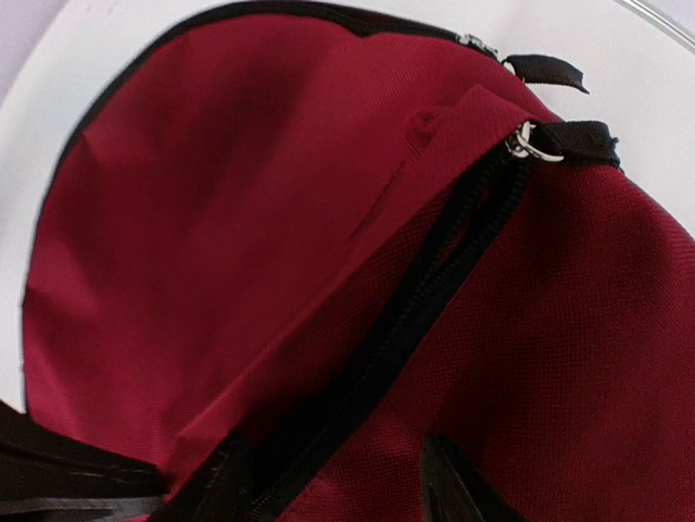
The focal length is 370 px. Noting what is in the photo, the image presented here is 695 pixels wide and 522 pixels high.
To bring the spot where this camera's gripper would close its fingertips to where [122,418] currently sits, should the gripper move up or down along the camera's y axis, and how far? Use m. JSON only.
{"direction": "down", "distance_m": 0.023}

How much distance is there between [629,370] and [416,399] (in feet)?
0.18

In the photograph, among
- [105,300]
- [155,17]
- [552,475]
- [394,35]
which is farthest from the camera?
[155,17]

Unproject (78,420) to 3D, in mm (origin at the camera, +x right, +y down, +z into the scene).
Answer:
(-137, 83, 152)

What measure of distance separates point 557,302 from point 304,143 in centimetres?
9.8

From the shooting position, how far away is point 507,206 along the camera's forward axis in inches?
3.10

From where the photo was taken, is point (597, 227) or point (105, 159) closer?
point (597, 227)

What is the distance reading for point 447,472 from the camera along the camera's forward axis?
2.71 inches

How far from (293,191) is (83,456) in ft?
0.35

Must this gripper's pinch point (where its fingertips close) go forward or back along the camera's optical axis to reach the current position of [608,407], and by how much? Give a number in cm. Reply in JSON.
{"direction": "back", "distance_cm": 2.6}

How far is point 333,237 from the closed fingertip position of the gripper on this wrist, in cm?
6.3

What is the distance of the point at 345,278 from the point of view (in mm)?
87

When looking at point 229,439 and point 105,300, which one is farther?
point 105,300

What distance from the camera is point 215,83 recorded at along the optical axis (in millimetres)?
147

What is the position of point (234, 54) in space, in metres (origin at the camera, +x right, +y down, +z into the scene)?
(-0.046, -0.091, 0.143)

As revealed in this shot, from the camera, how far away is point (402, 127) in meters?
0.11

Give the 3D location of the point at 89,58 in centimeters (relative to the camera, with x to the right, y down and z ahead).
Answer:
(-27.4, -22.3, 30.5)

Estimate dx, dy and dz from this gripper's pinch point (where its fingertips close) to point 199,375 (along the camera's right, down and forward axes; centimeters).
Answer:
(-5.6, -0.8, 3.9)

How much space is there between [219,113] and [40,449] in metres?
0.14

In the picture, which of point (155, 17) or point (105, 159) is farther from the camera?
point (155, 17)

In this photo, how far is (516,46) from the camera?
8.16 inches

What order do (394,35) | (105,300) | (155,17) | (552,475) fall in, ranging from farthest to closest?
(155,17), (105,300), (394,35), (552,475)

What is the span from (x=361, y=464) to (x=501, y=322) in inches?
2.04

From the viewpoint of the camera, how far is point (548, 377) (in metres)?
0.08

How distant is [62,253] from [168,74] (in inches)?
4.32

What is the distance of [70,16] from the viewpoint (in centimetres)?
33.8

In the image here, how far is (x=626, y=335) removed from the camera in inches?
2.70
